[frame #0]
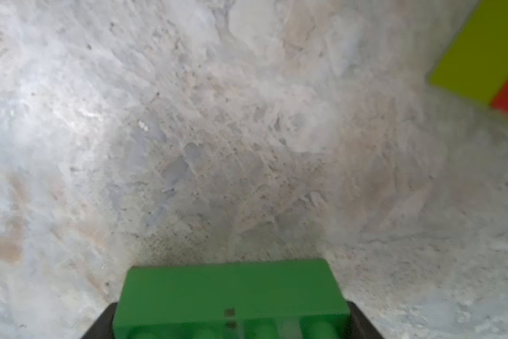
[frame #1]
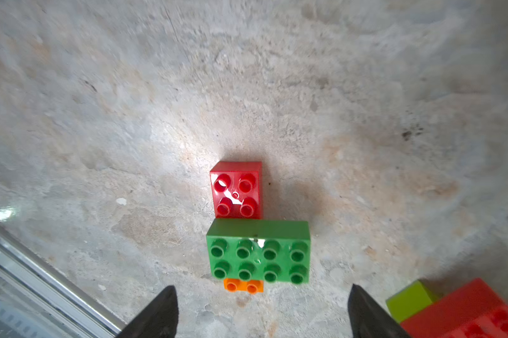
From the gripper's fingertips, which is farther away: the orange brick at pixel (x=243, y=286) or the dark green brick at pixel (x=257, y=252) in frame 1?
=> orange brick
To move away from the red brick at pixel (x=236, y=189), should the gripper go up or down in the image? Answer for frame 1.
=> down
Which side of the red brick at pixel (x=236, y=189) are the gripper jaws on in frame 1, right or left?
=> right
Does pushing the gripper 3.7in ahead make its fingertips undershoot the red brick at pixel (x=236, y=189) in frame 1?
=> No.
